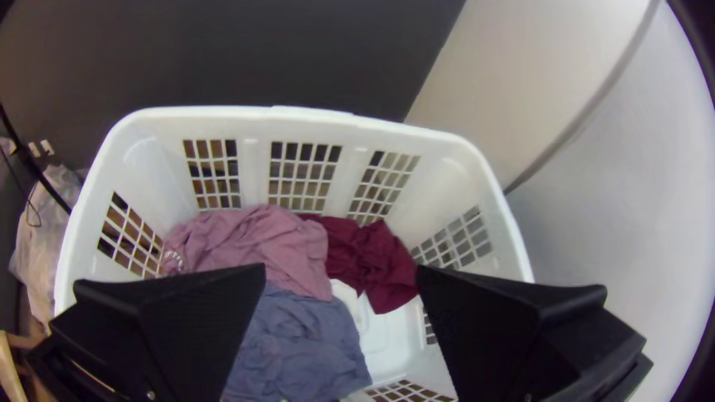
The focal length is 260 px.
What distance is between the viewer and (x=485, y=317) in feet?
0.19

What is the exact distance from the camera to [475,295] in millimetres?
65

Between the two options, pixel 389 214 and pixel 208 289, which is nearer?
pixel 208 289

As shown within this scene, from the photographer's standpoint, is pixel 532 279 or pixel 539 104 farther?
pixel 539 104

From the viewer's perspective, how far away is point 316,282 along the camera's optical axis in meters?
0.40

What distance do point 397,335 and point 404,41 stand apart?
2.777 ft

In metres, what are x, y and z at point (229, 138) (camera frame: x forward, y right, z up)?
(0.315, -0.147, 0.091)

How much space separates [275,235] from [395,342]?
0.980 ft

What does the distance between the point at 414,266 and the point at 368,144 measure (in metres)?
0.26

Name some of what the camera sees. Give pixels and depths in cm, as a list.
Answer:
- white basket [313, 115]: 32.3 cm

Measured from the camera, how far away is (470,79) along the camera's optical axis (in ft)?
2.08

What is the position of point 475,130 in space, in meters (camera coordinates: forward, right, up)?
(0.643, 0.391, 0.217)

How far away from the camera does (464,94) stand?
672mm

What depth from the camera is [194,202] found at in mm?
385

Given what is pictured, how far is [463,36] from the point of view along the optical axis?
0.63 metres

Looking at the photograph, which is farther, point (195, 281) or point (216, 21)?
point (216, 21)

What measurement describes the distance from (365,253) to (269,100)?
2.160 ft

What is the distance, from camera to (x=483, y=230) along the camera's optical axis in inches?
13.77
